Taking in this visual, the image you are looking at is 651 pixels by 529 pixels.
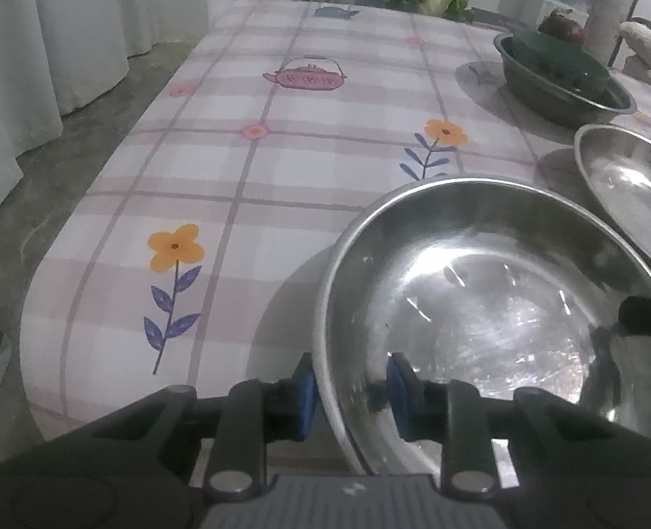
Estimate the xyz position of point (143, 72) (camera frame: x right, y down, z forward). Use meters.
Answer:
(-0.712, -0.735, 1.345)

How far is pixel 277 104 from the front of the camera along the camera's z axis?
318mm

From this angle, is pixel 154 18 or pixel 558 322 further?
pixel 154 18

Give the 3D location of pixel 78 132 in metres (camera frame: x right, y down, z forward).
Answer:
(-0.800, -0.418, 1.093)

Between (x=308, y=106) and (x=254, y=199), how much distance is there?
119 millimetres

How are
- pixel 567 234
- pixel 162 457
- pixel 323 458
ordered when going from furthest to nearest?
pixel 567 234
pixel 323 458
pixel 162 457

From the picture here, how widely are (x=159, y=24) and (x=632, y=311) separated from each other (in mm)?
1906

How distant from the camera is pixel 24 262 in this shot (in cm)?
77.2

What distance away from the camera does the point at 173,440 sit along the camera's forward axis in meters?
0.07

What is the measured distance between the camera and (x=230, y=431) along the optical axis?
77 millimetres

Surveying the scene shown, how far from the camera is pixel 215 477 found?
0.06 meters

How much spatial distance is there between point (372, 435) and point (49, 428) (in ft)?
0.51

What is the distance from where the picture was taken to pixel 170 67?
1363 millimetres

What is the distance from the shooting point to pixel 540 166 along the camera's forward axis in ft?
0.96

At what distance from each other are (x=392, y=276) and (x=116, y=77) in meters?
1.54

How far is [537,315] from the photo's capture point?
192 mm

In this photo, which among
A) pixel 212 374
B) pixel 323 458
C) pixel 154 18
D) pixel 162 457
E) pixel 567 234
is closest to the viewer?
pixel 162 457

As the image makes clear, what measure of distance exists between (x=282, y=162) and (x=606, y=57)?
2279 mm

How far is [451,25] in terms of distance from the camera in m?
0.50

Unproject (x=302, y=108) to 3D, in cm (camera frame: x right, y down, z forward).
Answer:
(-2.0, -12.6, 31.4)

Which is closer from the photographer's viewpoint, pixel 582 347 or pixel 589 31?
pixel 582 347

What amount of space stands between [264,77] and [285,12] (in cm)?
20.8
